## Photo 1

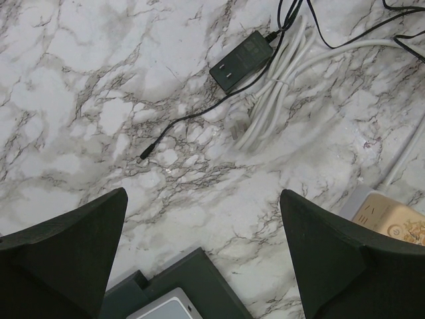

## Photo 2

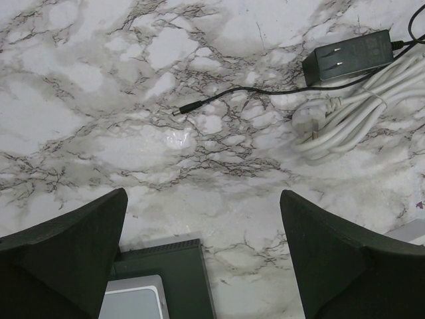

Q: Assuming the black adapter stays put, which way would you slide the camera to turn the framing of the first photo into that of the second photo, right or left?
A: left
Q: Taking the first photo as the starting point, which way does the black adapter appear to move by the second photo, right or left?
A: right
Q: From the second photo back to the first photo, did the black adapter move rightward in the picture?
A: no
